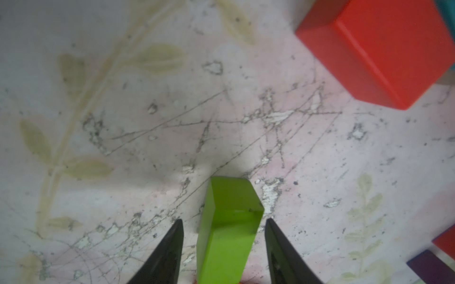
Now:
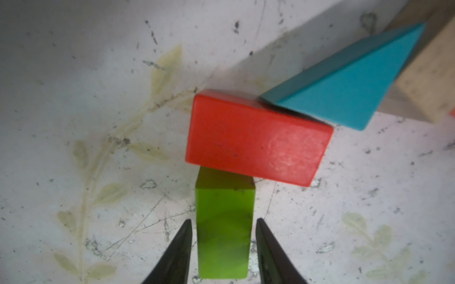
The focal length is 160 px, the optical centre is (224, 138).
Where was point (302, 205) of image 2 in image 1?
[339, 154]
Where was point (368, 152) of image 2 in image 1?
[408, 121]
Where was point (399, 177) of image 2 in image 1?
[412, 153]
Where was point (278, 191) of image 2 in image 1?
[330, 131]
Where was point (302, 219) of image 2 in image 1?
[332, 168]
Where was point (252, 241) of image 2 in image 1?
[280, 179]
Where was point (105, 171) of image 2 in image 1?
[168, 20]
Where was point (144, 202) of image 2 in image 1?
[197, 89]
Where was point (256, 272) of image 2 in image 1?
[265, 214]
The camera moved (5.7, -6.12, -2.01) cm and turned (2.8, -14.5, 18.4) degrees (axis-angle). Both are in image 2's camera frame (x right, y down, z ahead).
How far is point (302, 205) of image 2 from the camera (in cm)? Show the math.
In image 1: (339, 154)
Lens distortion: small
Corrected for the turn = (339, 154) rotated by (-2.8, 14.5, -18.4) degrees = (416, 112)
Shift in x = 416 − 302 = 114 px
Pixels from centre = 416 − 224 = 192 px
Depth = (focal length × move right − pixels from centre × move ahead) ÷ shift = (160 × 5.7 − 192 × (-2.01)) ÷ 114 = (912 − (-385.92)) ÷ 114 = 1297.92 ÷ 114 = 11.4 cm
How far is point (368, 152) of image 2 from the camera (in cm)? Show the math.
In image 1: (408, 121)
Lens distortion: small
Corrected for the turn = (408, 121) rotated by (-2.8, 14.5, -18.4) degrees = (515, 33)
Shift in x = 515 − 368 = 147 px
Pixels from centre = 515 − 224 = 291 px
Depth = (focal length × move right − pixels from centre × move ahead) ÷ shift = (160 × 5.7 − 291 × (-2.01)) ÷ 147 = (912 − (-584.91)) ÷ 147 = 1496.91 ÷ 147 = 10.2 cm
